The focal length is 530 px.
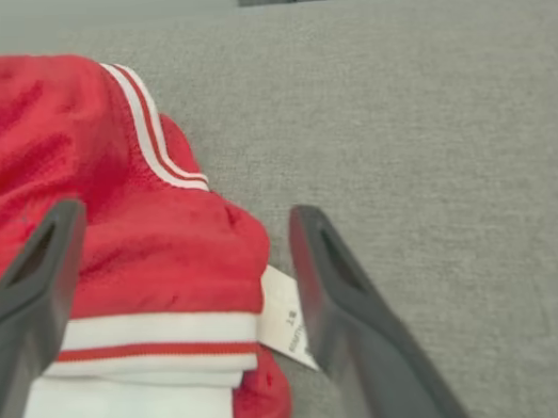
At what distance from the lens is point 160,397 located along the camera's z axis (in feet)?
0.485

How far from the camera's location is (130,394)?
148 mm

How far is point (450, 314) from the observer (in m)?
0.185

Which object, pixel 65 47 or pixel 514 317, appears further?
pixel 65 47

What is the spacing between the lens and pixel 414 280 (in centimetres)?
19.3

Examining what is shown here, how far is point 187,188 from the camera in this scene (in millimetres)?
200

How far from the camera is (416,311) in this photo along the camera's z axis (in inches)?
7.32

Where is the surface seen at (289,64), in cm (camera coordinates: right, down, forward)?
(0.5, -8.0, 28.9)

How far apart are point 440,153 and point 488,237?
1.80 inches

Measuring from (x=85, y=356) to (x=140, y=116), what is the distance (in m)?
0.099

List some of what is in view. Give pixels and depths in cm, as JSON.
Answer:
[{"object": "small white label", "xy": [285, 318], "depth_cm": 18.2}]

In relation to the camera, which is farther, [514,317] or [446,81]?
[446,81]

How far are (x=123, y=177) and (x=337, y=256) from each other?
12.0 centimetres

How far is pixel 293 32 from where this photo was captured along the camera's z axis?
319 millimetres

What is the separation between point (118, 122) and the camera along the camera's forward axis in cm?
19.2

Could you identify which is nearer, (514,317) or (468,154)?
(514,317)

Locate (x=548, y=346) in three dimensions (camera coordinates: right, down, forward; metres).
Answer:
(0.082, 0.042, 0.176)

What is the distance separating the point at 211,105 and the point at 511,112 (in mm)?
138
